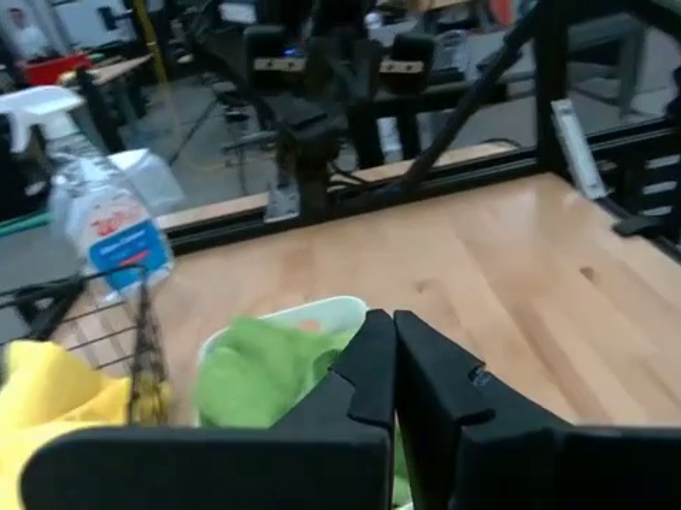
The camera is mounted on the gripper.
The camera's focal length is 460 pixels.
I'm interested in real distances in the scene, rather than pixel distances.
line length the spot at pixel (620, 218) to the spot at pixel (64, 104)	27.0in
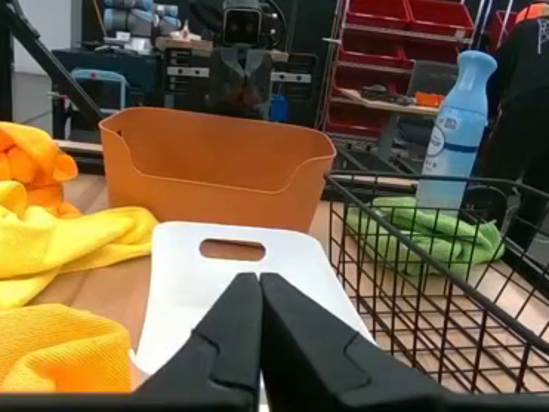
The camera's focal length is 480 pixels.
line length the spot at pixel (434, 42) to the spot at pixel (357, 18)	26.6in
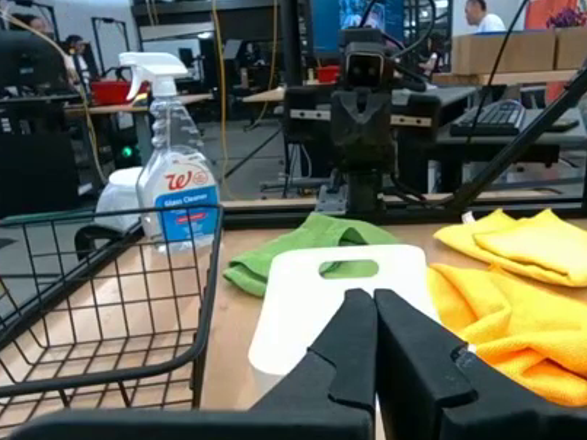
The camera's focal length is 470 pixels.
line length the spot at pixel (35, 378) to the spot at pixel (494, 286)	17.0in
